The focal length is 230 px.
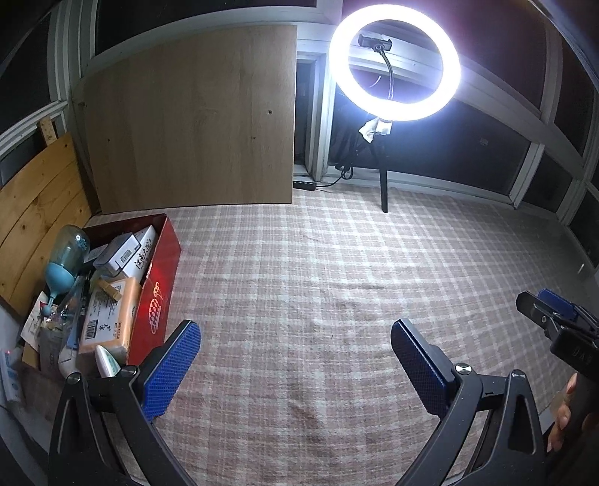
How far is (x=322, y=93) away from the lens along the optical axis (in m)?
0.430

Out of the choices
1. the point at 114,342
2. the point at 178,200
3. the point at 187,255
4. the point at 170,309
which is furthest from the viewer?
the point at 178,200

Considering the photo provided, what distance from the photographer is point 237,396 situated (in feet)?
0.784

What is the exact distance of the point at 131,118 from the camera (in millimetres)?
364

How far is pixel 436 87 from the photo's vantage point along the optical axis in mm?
320

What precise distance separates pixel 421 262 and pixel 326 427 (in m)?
0.340

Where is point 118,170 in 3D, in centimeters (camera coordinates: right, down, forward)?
(-44.4, -20.4, 43.0)

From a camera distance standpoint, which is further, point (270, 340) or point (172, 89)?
point (172, 89)

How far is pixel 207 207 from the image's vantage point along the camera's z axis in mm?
503

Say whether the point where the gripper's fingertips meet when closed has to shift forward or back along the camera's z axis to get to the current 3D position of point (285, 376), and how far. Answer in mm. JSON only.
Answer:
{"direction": "forward", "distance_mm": 132}

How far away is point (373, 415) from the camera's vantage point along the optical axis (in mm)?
221

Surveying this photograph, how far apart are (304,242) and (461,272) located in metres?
0.337

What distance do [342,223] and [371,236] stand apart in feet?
0.218

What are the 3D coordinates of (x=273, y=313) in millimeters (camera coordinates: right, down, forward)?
(-31, 92, 326)

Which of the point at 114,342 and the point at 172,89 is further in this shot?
the point at 172,89

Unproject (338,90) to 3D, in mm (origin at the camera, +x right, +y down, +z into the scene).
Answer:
(101, -366, 424)

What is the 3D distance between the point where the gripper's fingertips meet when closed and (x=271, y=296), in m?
0.221

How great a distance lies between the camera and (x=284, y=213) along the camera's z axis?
19.31 inches

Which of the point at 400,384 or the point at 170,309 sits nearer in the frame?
the point at 400,384

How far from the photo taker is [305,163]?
0.600 m

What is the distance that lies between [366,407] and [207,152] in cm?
53.5

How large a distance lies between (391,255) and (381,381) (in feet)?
0.783

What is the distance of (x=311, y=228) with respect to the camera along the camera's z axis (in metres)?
0.458

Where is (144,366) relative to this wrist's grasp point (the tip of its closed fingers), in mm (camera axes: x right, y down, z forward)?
(-56, 9, -66)

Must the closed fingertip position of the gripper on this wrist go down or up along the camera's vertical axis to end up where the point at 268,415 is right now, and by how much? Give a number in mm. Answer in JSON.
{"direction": "down", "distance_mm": 164}

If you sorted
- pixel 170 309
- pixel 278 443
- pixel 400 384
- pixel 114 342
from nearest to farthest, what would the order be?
pixel 114 342, pixel 278 443, pixel 400 384, pixel 170 309

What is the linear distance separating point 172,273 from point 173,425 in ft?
0.802
